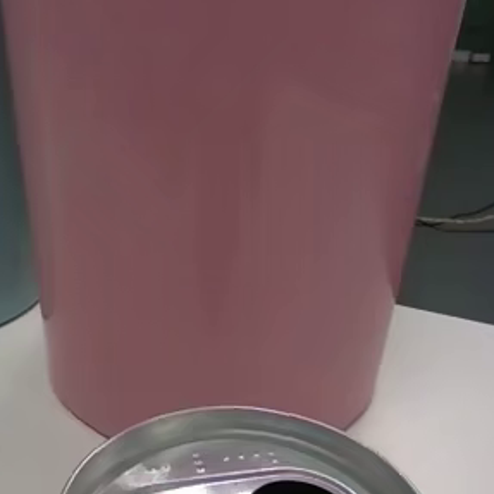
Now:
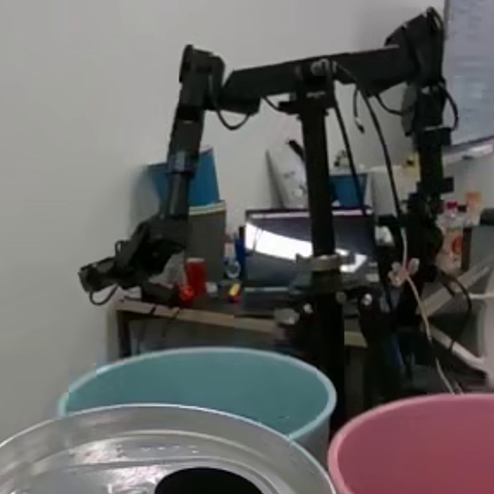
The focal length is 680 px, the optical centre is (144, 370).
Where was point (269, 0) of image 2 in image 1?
out of view
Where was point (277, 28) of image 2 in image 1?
out of view
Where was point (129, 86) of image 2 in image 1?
out of view
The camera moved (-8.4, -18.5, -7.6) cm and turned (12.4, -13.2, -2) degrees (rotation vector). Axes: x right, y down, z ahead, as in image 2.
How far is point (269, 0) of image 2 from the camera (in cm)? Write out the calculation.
Same point in image 1: out of view, so can't triangulate
Depth by eye ≈ 230.7 cm
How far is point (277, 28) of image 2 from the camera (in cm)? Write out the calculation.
Same point in image 1: out of view, so can't triangulate
Depth by eye ≈ 237.0 cm
